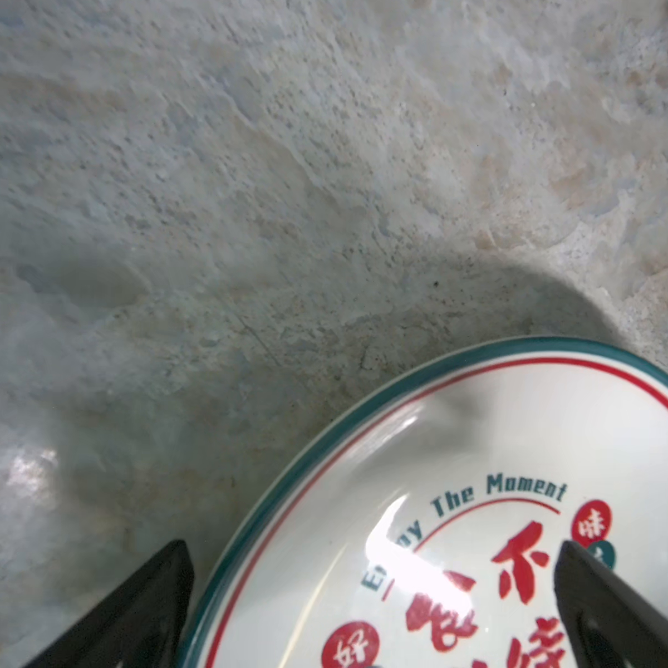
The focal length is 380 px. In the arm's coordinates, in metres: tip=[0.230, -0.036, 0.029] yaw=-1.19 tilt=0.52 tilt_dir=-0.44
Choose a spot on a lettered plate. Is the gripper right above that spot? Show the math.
Lettered plate: pixel (528, 443)
Spot straight below the gripper: (354, 529)
Offset right in the picture ≈ 0.056 m
Offset up in the picture ≈ 0.017 m
Picture right, in the arm's axes = (cos(yaw), sin(yaw)) = (cos(-1.19), sin(-1.19)) = (0.372, -0.928)
Picture up, in the arm's axes = (-sin(yaw), cos(yaw)) = (0.928, 0.372)
Move = offset right * picture right + offset up * picture up = 0.056 * (0.372, -0.928) + 0.017 * (0.928, 0.372) = (0.037, -0.046) m
New position = tip + move = (0.230, -0.036) + (0.037, -0.046) = (0.267, -0.082) m
Distance to move = sqrt(0.037^2 + (-0.046)^2) = 0.059 m
Lined up (within 0.02 m)? 0.059 >= 0.02, so no
